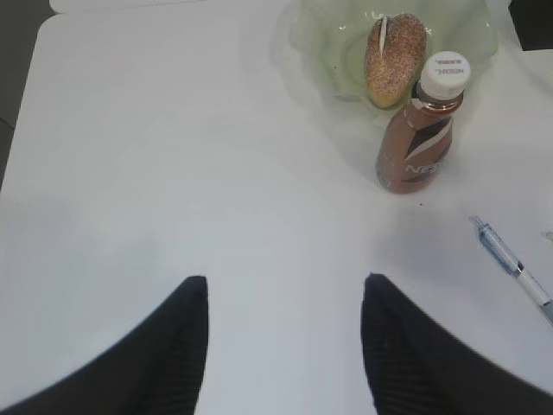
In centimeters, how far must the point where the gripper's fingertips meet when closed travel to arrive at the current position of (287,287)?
29.1

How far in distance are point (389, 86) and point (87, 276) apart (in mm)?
361

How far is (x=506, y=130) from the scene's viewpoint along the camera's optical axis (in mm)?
458

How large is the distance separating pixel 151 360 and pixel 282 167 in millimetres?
389

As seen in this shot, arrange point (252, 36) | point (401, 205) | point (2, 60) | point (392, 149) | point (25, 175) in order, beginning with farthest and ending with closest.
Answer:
point (2, 60) → point (252, 36) → point (25, 175) → point (401, 205) → point (392, 149)

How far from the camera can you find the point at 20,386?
38.8cm

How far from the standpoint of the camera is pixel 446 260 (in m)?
0.405

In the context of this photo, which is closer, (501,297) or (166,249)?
(501,297)

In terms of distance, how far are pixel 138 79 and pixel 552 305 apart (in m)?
0.497

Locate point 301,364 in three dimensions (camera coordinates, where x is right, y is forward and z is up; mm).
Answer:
(21, 377, -151)

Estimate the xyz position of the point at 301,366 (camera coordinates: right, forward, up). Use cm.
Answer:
(2.2, 37.6, -15.2)

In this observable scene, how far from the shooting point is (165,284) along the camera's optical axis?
416 millimetres

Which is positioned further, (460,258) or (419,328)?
(460,258)

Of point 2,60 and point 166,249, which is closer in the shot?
point 166,249

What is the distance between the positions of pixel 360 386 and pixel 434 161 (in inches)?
8.00

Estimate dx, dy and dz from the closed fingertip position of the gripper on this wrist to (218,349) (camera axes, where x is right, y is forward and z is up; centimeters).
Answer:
(-5.6, 26.7, -11.0)

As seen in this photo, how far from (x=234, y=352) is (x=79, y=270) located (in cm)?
17.8

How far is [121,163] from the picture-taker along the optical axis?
0.476 meters

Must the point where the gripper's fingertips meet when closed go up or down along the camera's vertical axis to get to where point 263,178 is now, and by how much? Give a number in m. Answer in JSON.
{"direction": "up", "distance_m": 0.048}

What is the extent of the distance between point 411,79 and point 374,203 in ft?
0.440

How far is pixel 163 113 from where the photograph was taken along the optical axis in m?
0.500

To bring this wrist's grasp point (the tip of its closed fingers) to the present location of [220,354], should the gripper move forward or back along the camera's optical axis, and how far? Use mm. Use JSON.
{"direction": "forward", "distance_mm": 265}

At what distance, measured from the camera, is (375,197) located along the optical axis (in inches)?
17.21

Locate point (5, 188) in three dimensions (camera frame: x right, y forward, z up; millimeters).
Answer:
(-300, 474, 5)

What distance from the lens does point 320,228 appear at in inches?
16.83

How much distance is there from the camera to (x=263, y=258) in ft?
1.376

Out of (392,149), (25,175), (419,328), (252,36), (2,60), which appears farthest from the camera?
(2,60)
